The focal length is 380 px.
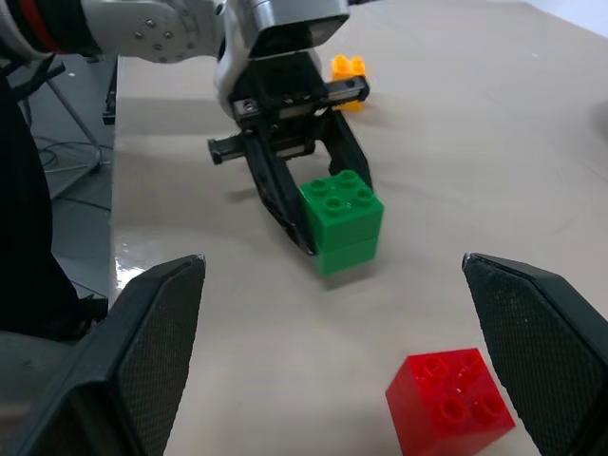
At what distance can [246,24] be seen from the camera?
158 mm

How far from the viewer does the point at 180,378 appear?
8.0 cm

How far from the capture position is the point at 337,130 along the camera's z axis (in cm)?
22.7

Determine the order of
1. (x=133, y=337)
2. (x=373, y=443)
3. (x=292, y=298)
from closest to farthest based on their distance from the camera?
1. (x=133, y=337)
2. (x=373, y=443)
3. (x=292, y=298)

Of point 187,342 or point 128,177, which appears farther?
point 128,177

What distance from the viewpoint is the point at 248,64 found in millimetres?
194

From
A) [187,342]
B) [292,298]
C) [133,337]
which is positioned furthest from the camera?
[292,298]

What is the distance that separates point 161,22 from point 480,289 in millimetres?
230

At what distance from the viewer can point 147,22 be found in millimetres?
224

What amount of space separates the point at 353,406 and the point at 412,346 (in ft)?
0.14

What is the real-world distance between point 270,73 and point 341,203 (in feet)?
0.26

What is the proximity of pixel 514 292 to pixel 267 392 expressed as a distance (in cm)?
11.7

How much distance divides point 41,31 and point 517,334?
0.29 meters

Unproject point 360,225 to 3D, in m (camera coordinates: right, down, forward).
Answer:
(0.029, -0.001, 0.180)

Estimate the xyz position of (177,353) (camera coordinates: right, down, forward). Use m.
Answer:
(-0.026, 0.027, 0.079)

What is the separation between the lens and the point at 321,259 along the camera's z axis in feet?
0.62

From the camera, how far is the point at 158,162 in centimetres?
27.8

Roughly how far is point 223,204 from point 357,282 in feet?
0.33

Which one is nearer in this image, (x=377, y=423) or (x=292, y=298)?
(x=377, y=423)

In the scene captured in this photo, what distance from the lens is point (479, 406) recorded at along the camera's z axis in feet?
0.41

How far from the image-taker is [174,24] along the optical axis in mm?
226

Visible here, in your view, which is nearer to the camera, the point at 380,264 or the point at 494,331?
the point at 494,331

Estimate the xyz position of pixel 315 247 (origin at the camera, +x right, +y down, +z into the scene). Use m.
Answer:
(0.009, 0.010, 0.190)
